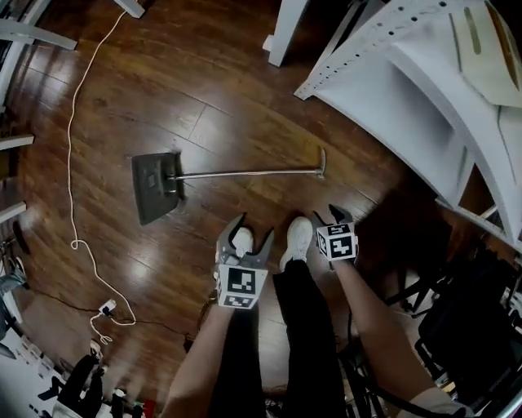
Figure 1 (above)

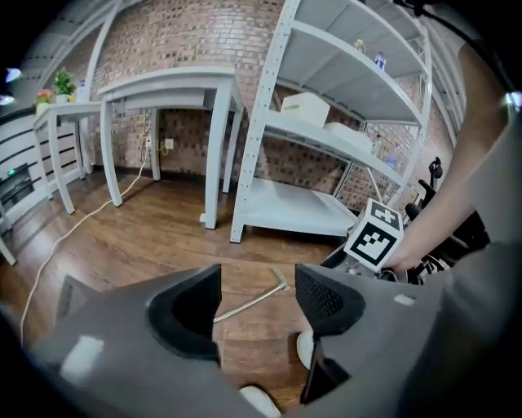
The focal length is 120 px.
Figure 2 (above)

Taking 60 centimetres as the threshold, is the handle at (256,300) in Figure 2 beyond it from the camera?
no
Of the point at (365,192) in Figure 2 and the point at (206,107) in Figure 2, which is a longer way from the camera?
point at (365,192) in Figure 2
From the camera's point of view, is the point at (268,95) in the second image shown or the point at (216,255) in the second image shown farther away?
point at (216,255) in the second image shown
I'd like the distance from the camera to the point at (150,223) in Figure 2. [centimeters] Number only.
55.8
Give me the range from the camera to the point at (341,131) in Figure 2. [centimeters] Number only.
46.2
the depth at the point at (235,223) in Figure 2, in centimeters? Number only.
55.5
